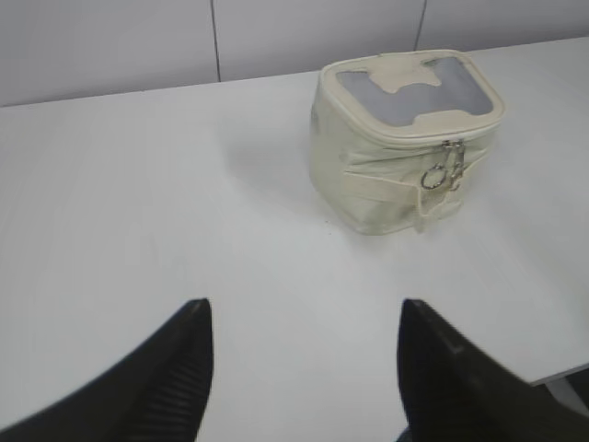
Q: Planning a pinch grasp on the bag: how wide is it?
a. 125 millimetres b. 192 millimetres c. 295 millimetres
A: b.
